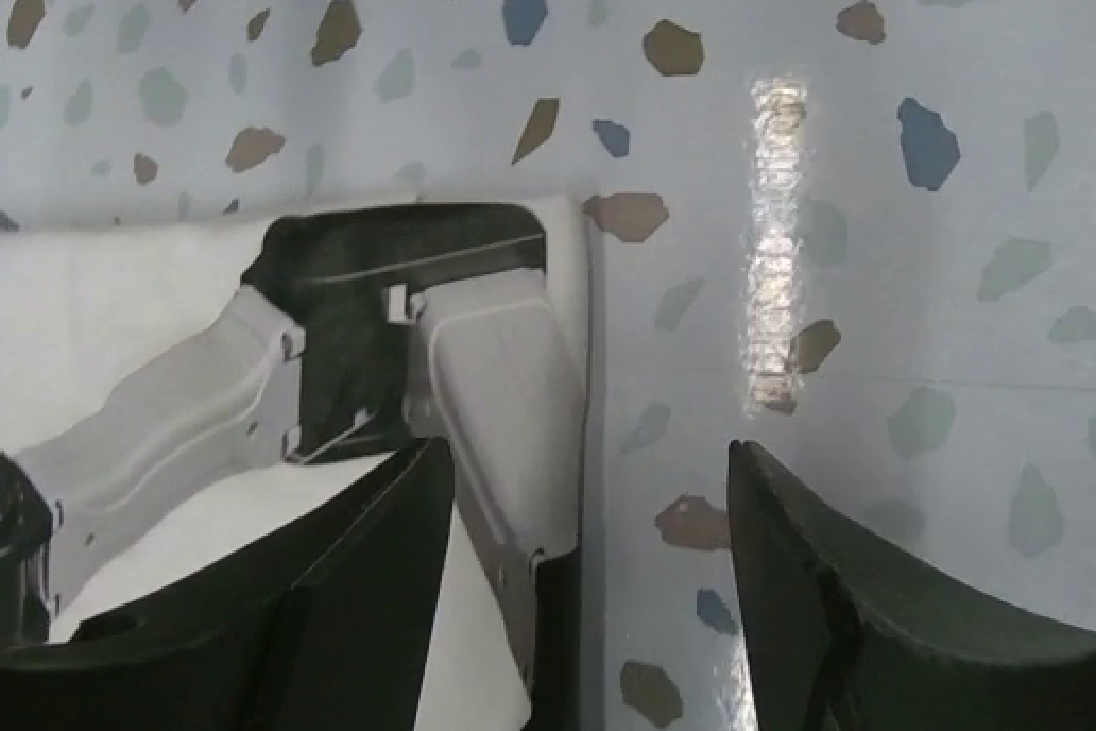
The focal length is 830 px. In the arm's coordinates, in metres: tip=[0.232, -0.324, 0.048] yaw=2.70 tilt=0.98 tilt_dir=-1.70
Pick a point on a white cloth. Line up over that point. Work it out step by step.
White cloth: at (52, 315)
Spot straight below the gripper: (669, 442)
Error right in the image ≈ -0.169 m
Error up in the image ≈ 0.031 m
Image right, in the arm's axes = (cos(yaw), sin(yaw)) = (cos(2.70), sin(2.70)) = (-0.904, 0.427)
Image up, in the arm's axes = (-sin(yaw), cos(yaw)) = (-0.427, -0.904)
Move = error right × image right + error up × image up = -0.169 × (-0.904, 0.427) + 0.031 × (-0.427, -0.904) = (0.140, -0.100) m
Target = tip + move = (0.232, -0.324) + (0.140, -0.100) = (0.372, -0.424) m
Distance to move = √(0.140² + (-0.100)²) = 0.172 m
Lined up already (within 0.02 m)? 0.172 ≥ 0.02, so no
